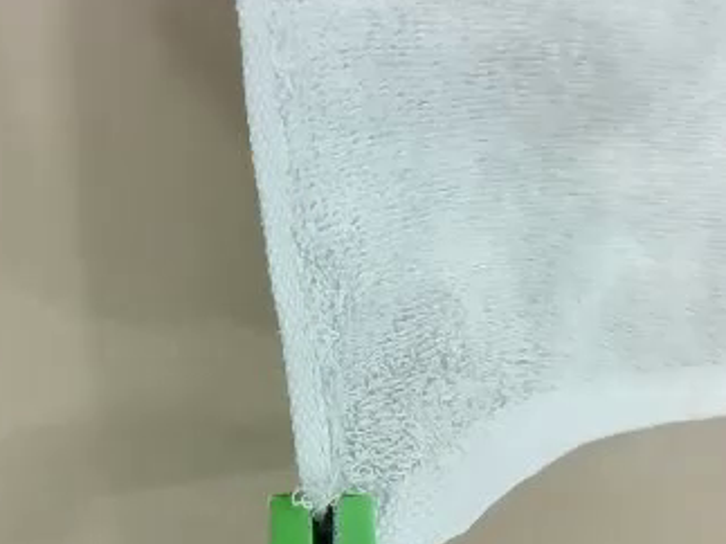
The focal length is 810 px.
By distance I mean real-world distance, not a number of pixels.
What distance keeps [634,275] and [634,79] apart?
0.051 meters

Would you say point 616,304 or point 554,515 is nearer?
point 616,304

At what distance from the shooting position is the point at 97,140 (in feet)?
0.556

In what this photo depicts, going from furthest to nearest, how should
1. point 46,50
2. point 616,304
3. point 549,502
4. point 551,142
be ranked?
1. point 549,502
2. point 616,304
3. point 551,142
4. point 46,50

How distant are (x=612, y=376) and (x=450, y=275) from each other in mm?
64

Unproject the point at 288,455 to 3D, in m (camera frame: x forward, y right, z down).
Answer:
(0.208, -0.019, 0.048)

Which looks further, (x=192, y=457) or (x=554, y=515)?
(x=554, y=515)

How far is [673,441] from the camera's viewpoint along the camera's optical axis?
232 millimetres

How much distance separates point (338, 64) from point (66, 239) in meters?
0.072

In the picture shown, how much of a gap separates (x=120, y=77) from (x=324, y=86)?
0.144 ft

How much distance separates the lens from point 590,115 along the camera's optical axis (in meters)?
0.185

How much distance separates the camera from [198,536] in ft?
0.696

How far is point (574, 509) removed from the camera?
0.234 m

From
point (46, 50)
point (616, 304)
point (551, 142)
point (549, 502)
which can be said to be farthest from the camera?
point (549, 502)

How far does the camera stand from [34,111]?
6.45 inches

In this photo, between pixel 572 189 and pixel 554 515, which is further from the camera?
pixel 554 515

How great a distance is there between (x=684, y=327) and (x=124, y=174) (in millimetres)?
151

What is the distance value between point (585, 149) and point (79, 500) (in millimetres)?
156

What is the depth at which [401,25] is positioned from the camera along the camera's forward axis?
16.7 centimetres

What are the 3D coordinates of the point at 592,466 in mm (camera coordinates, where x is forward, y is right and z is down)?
(229, 68, 56)

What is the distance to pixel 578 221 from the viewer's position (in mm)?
194

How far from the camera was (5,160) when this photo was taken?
167mm

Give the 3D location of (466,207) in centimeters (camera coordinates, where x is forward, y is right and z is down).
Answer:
(17.6, 2.2, -1.4)
